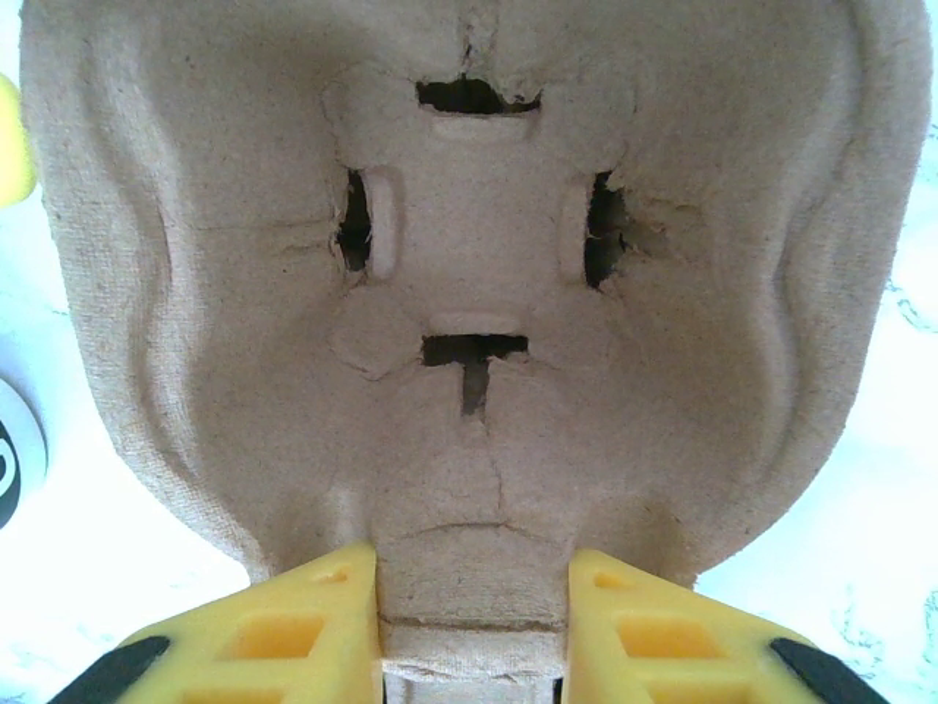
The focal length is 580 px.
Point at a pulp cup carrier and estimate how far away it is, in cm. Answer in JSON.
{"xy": [469, 294], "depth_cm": 11.4}
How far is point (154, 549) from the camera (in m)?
0.205
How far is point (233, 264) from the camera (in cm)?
8.3
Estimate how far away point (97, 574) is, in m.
0.211
